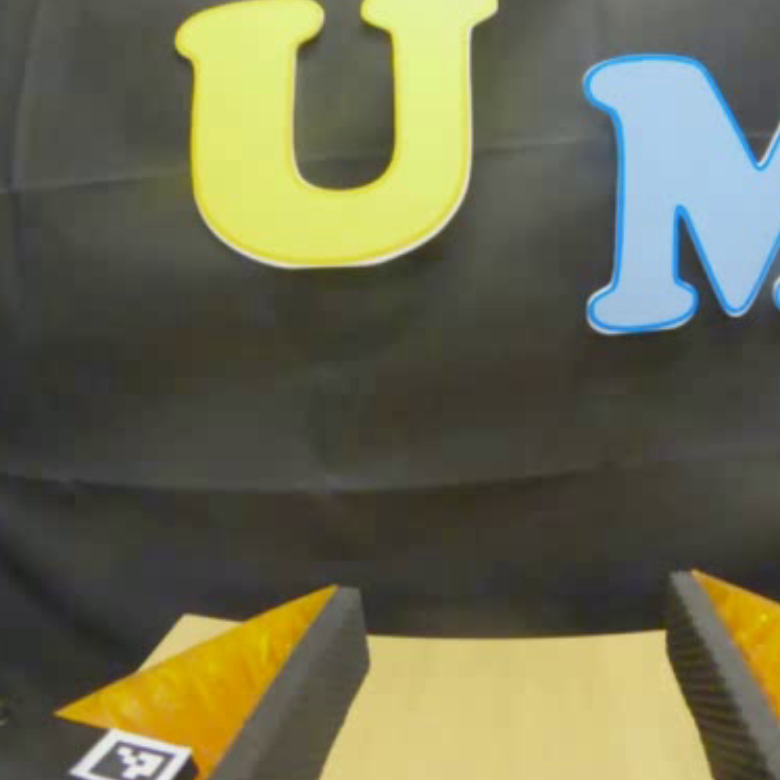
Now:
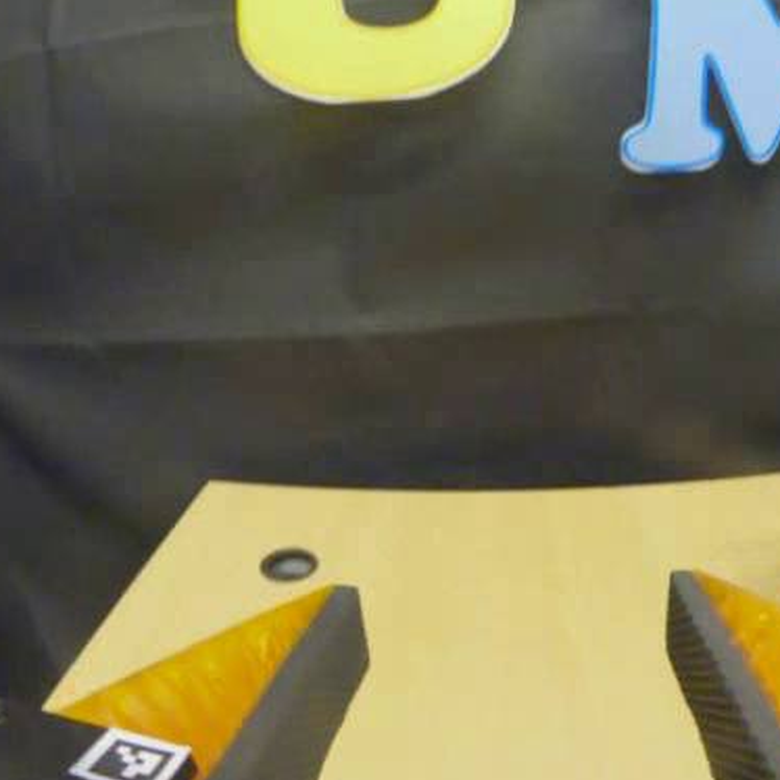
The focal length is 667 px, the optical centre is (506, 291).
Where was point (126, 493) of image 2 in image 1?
[107, 619]
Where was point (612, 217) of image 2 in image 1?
[581, 378]
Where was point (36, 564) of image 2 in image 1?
[26, 671]
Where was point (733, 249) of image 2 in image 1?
[710, 402]
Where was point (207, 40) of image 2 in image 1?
[166, 193]
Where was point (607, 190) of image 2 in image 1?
[576, 352]
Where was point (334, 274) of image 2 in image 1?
[298, 434]
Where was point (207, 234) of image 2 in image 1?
[173, 389]
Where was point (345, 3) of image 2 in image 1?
[297, 160]
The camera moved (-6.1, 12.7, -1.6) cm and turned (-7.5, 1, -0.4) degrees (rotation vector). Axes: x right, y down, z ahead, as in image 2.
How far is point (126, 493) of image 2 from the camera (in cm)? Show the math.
Same point in image 1: (107, 619)
Lens distortion: too large to triangulate
Depth ~ 90.5 cm
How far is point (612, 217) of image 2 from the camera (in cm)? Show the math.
Same point in image 1: (581, 378)
Lens distortion: too large to triangulate
Depth ~ 86.9 cm
